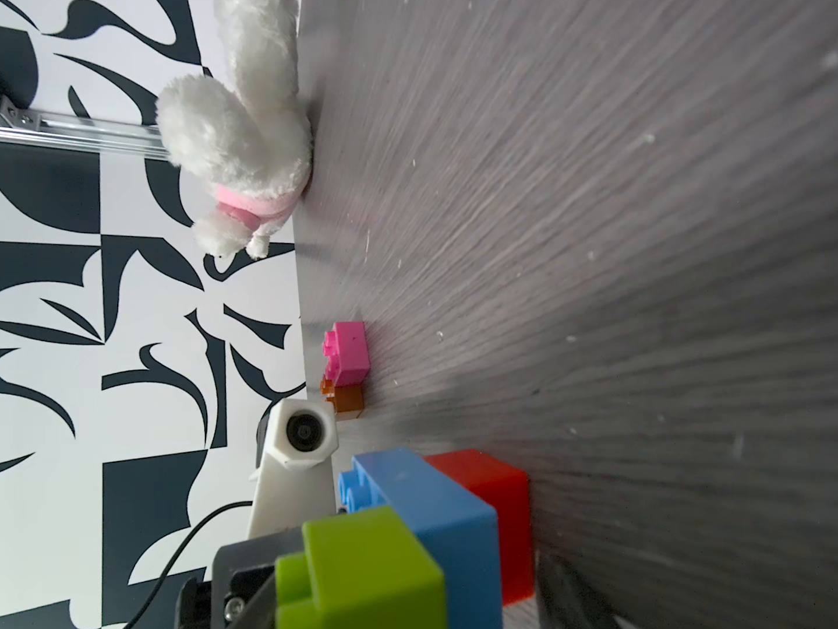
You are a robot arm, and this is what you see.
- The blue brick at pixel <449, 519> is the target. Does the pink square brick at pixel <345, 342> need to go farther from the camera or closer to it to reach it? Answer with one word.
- closer
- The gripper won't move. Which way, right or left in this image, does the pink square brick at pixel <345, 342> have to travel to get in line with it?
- right
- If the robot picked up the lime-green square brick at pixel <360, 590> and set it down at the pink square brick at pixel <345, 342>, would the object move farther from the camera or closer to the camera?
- farther
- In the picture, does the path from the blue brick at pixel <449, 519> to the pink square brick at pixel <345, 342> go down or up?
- up
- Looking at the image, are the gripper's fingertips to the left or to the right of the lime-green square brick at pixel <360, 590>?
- right
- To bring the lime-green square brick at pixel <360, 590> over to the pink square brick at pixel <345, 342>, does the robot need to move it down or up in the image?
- up
